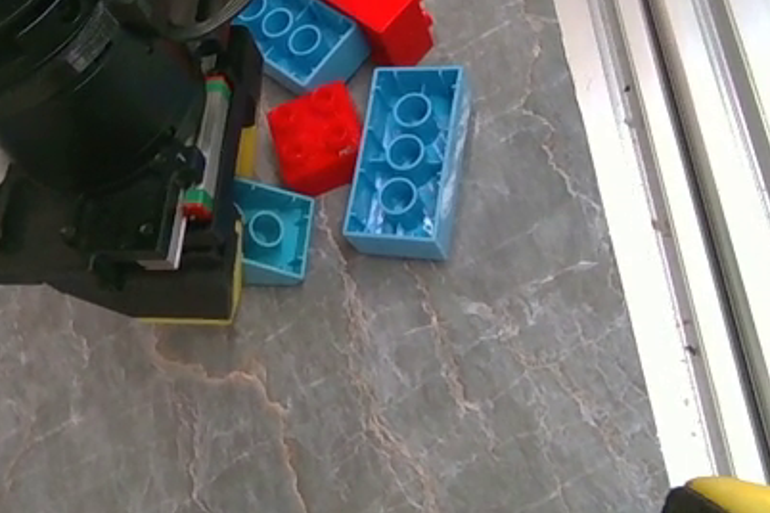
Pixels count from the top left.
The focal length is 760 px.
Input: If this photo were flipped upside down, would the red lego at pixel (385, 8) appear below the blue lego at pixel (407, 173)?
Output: yes
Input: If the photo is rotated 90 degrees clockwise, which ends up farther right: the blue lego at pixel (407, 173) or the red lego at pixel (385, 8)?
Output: the red lego
